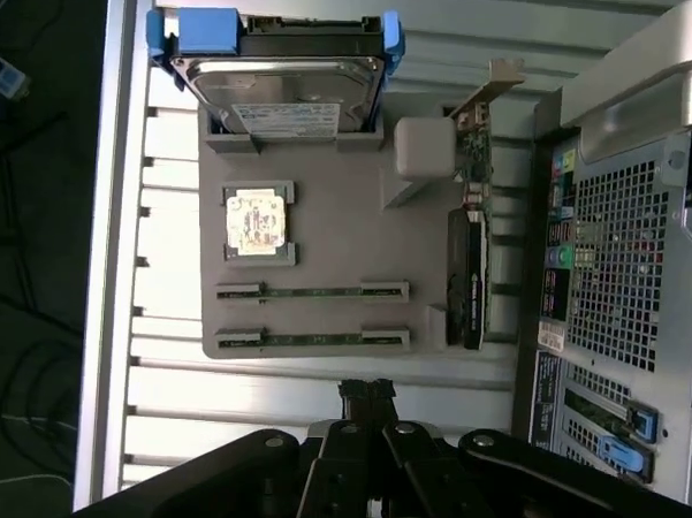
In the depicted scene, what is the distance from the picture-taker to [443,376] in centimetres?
36.7

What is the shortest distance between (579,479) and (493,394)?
11.77 inches

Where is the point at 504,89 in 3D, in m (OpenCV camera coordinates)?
(0.089, -0.095, 0.253)

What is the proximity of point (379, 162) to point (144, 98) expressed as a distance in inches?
7.61

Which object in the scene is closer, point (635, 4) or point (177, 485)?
point (177, 485)

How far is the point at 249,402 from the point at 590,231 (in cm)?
28.1

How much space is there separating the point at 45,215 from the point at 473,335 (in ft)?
3.977

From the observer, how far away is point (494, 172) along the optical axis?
0.369m

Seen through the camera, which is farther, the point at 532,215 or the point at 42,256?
the point at 42,256

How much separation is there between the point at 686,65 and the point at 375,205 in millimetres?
205

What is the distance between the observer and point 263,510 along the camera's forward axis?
0.316 feet

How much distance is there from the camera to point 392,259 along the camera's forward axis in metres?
0.355

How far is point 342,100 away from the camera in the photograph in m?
0.255

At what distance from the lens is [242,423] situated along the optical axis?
1.194 feet

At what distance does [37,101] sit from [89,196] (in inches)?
10.94

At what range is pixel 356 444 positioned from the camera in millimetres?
100

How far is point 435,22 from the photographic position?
0.367m

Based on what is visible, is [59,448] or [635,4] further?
[59,448]

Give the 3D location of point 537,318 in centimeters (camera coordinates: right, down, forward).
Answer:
(14.9, 4.6, 35.3)

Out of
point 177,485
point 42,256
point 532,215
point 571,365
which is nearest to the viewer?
point 177,485

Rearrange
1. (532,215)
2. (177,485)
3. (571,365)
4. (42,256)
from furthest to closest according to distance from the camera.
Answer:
(42,256) → (532,215) → (571,365) → (177,485)

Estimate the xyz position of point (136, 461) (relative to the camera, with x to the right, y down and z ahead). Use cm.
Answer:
(-17.0, 16.4, 36.4)

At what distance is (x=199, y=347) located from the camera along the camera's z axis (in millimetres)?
362
